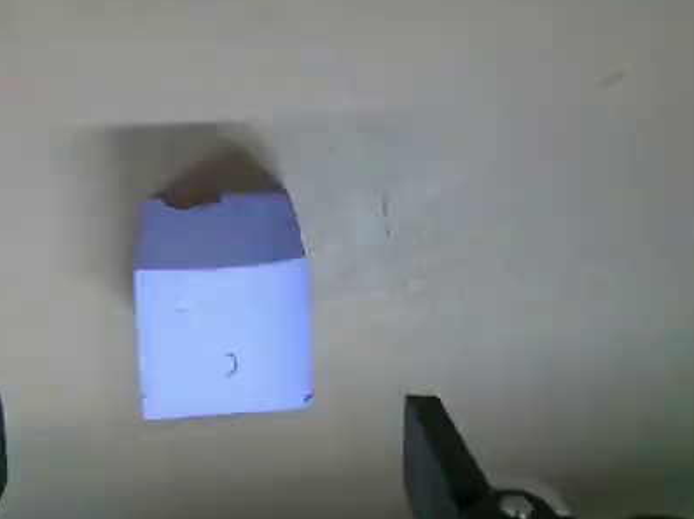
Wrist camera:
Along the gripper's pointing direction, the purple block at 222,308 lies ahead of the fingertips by 6.3 cm.
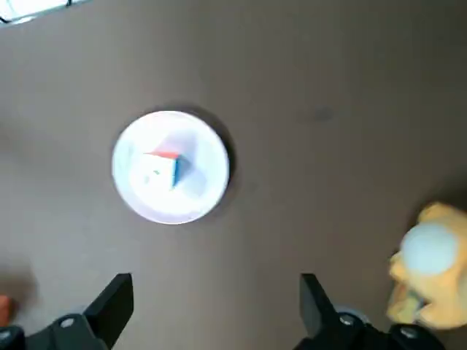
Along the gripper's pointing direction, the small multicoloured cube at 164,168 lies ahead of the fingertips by 27.4 cm.
